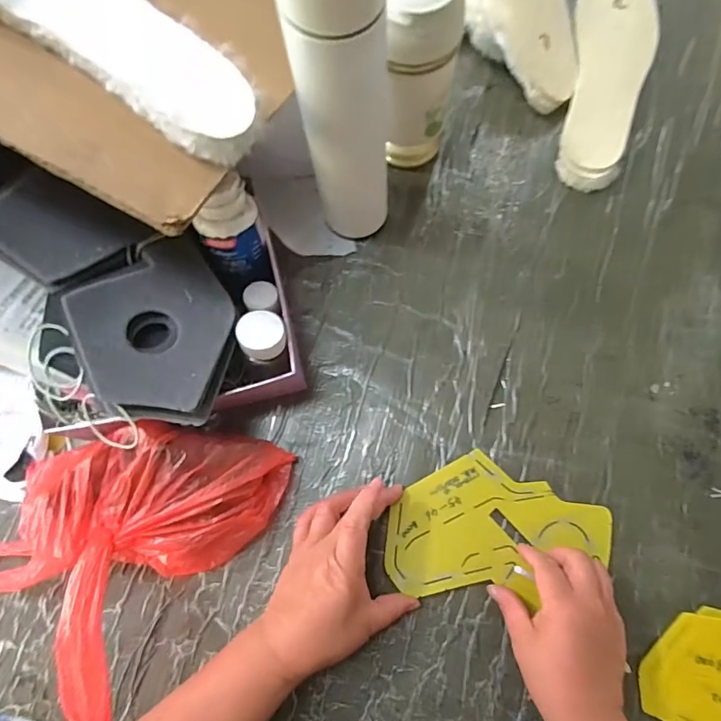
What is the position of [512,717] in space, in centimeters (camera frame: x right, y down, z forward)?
(12.8, 30.0, 32.2)

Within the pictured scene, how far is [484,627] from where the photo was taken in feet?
1.14

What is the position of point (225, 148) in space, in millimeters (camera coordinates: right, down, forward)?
(-83, -132, 311)

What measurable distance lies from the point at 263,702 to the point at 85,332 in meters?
0.29

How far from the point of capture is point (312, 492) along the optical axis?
39.4 cm

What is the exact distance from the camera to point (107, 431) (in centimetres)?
36.4

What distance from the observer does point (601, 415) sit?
15.53 inches

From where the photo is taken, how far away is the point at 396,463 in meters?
0.40

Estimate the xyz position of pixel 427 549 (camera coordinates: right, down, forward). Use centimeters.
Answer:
(6.1, 16.9, 36.7)

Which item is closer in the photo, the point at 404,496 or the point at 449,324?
the point at 404,496

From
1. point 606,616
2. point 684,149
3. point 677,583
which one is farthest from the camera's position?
point 684,149

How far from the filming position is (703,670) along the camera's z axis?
31.5 centimetres

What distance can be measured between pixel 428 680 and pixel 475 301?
0.35m

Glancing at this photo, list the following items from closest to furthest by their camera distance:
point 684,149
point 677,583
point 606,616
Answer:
point 606,616, point 677,583, point 684,149

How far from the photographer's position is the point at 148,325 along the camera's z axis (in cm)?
36.8

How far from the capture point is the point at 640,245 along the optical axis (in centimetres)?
44.0

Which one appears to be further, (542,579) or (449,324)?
(449,324)

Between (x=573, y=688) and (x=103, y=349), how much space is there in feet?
1.35

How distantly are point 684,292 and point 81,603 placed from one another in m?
0.58

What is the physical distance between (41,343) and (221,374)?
131 mm

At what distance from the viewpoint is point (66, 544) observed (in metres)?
0.33

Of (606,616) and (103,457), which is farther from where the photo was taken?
(103,457)

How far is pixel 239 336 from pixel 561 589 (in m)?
0.32
